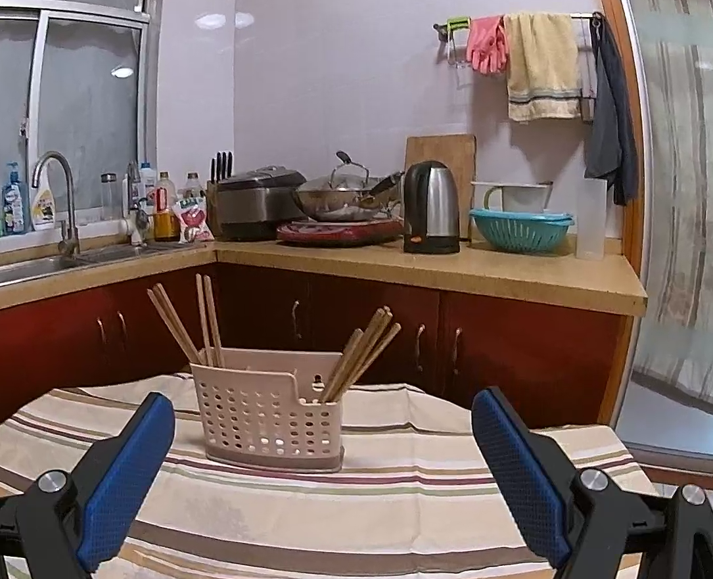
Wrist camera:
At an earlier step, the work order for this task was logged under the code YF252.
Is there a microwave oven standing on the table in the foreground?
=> No, there is not.
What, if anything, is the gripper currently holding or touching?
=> Nothing.
The striped cloth table at (321, 553) — depth in meters? A rough figure will do. Number only.
=> 0.34
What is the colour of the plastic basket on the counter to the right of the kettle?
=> Turquoise.
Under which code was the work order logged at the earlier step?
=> YF252.
